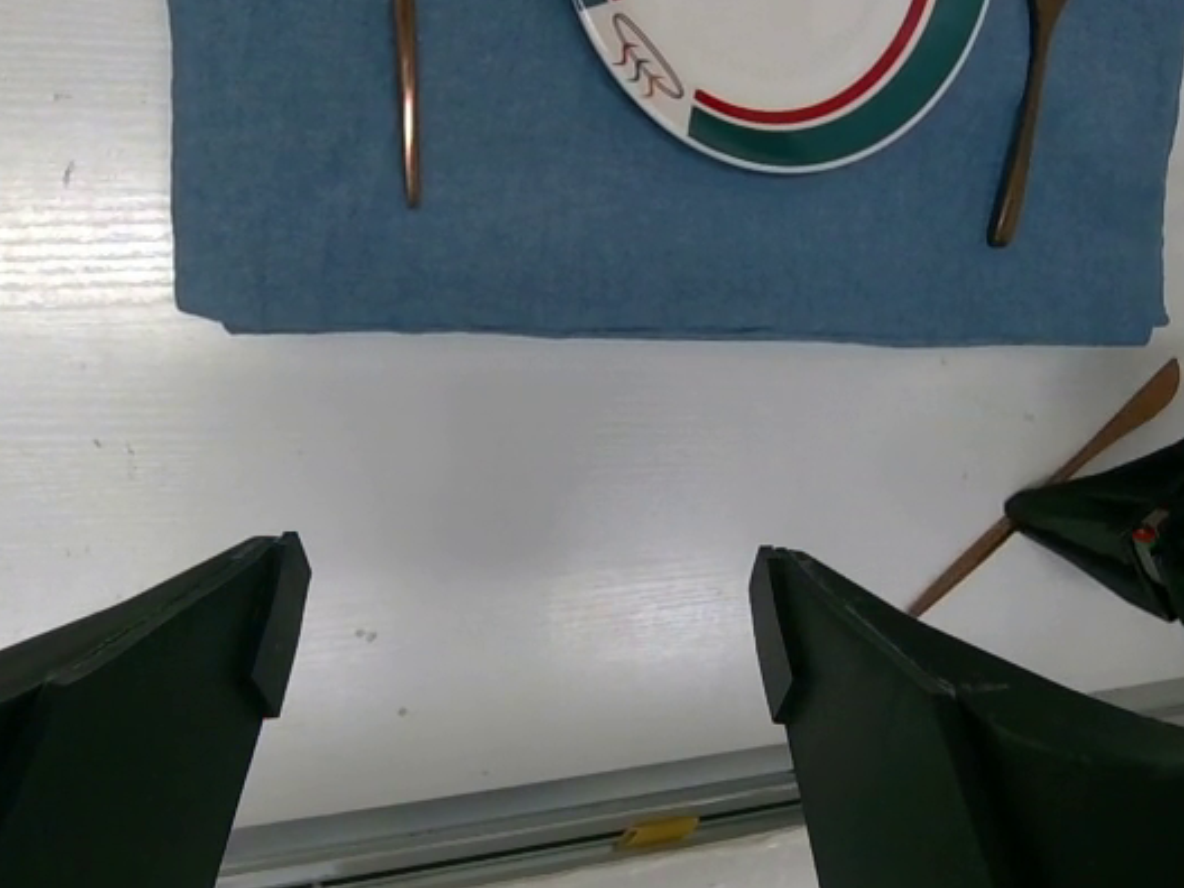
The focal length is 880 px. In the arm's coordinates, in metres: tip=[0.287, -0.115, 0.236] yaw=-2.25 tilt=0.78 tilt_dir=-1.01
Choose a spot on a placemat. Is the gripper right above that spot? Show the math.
Placemat: pixel (626, 236)
Going straight down, the gripper lands at: (378, 421)
Error right in the image ≈ 0.102 m
Error up in the image ≈ 0.076 m
Image right, in the arm's axes = (cos(yaw), sin(yaw)) = (cos(-2.25), sin(-2.25)) = (-0.628, -0.778)
Image up, in the arm's axes = (-sin(yaw), cos(yaw)) = (0.778, -0.628)
Move = error right × image right + error up × image up = 0.102 × (-0.628, -0.778) + 0.076 × (0.778, -0.628) = (-0.005, -0.127) m
Target = tip + move = (0.287, -0.115) + (-0.005, -0.127) = (0.282, -0.242) m
Distance to move = √((-0.005)² + (-0.127)²) = 0.127 m
Lined up (within 0.02 m)? 0.127 ≥ 0.02, so no
